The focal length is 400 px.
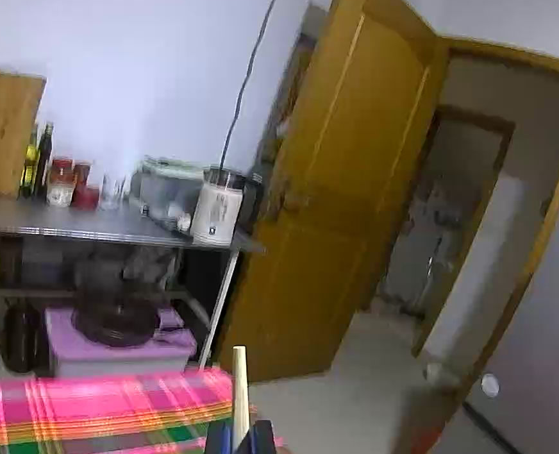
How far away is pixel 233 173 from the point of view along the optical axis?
1296 millimetres

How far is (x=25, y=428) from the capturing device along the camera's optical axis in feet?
1.141

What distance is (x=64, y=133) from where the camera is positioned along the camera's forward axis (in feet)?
4.269

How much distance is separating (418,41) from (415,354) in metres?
2.361

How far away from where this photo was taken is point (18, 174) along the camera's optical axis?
116.3 centimetres

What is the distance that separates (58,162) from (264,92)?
36.90 inches

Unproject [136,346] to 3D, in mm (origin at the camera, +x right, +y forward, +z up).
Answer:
(-492, 1238, -396)

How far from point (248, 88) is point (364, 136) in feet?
1.783

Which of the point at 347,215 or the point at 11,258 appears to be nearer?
the point at 11,258

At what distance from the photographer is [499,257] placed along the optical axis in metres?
2.587

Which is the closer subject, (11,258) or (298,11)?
(11,258)

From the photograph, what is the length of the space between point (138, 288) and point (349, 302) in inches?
43.80

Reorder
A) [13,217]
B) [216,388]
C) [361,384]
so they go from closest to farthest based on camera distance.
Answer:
1. [216,388]
2. [13,217]
3. [361,384]

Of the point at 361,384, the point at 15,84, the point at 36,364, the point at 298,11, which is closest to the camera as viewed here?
the point at 15,84

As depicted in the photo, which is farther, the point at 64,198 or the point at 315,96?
the point at 315,96

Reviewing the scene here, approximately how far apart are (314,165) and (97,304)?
984mm

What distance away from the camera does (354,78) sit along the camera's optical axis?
5.023 feet

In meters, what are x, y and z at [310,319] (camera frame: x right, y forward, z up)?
(0.155, 1.889, -0.447)

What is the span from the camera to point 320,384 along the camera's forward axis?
203.5cm

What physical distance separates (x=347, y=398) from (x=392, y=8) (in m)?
1.980

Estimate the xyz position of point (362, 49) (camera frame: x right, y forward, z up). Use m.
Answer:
(0.347, 1.499, 0.753)

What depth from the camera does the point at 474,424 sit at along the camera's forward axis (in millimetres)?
944

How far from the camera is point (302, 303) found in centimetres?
181.4
